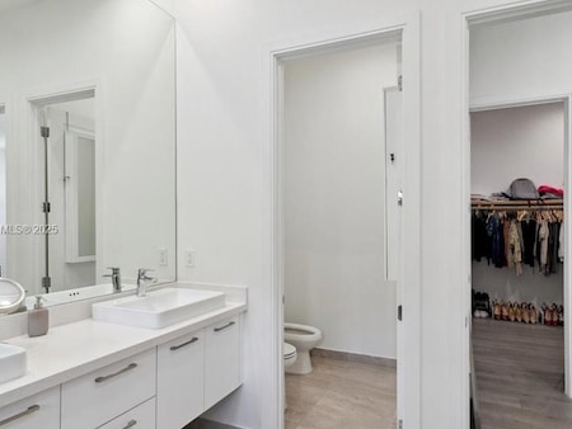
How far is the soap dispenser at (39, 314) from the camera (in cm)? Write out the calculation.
Opposite edges: (37, 295), (37, 337)
Real span: about 17.3 cm
Span in the image = 337 - 295 = 42 px
Focal length: about 380 px
Depth = focal length * real span / span in the image = 380 * 17.3 / 42 = 156.5 cm
